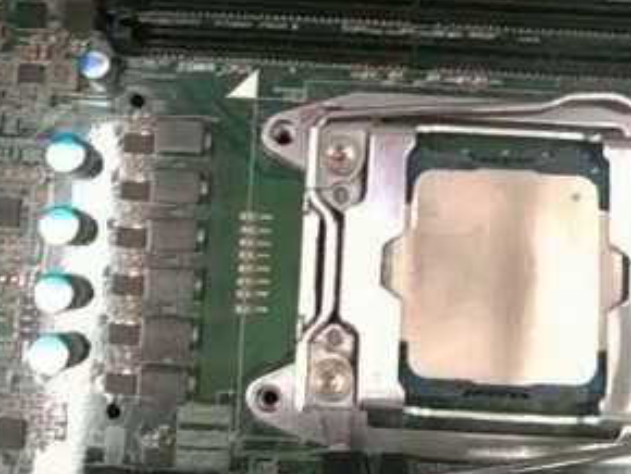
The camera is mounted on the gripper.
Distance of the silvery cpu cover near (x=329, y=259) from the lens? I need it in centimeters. I'd estimate 18.1 cm.
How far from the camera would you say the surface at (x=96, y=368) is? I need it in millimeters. Approximately 184 mm.
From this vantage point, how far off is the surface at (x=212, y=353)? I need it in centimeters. Estimated at 18.4 cm.
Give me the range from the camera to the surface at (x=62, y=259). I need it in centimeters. Looks like 18.4 cm.
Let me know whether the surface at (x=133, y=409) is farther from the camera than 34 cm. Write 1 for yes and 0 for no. 0
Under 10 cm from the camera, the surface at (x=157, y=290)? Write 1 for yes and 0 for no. 0
